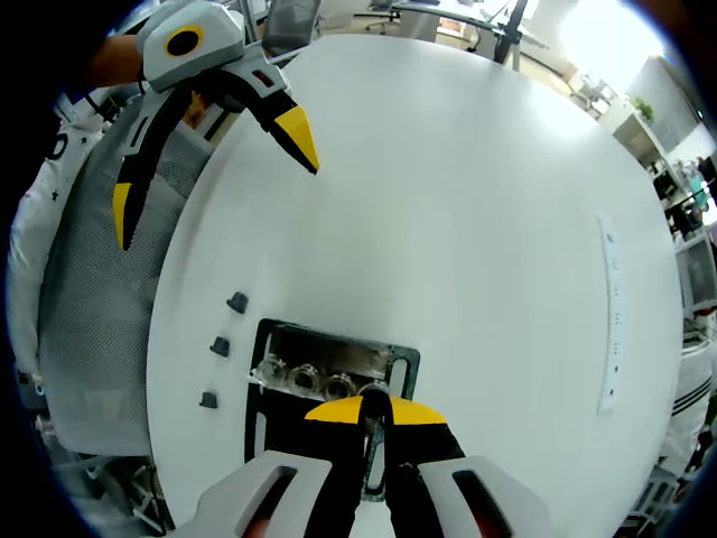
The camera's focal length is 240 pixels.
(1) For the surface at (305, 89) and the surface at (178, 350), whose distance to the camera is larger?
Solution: The surface at (305, 89).
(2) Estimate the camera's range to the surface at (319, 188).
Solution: 8.6 in.
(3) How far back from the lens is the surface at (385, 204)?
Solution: 8.5 in.
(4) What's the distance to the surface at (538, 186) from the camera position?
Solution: 9.2 in.
